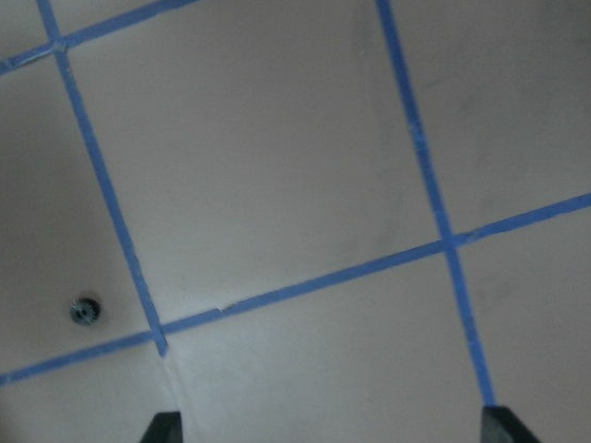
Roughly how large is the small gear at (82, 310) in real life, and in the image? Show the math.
Actual span ≈ 2.3 cm
Opposite edges: (71, 308), (98, 314)
Apparent span = √((98 - 71)² + (314 - 308)²) = 28 px
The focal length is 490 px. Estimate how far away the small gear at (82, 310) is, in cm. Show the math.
Depth = focal length × actual span / apparent span = 490 × 2.3 / 28 = 40.2 cm
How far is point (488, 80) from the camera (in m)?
0.37
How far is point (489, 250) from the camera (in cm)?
38.7
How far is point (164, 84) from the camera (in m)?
0.38
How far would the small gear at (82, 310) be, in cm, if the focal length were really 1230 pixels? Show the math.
Depth = focal length × actual span / apparent span = 1230 × 2.3 / 28 = 101.0 cm
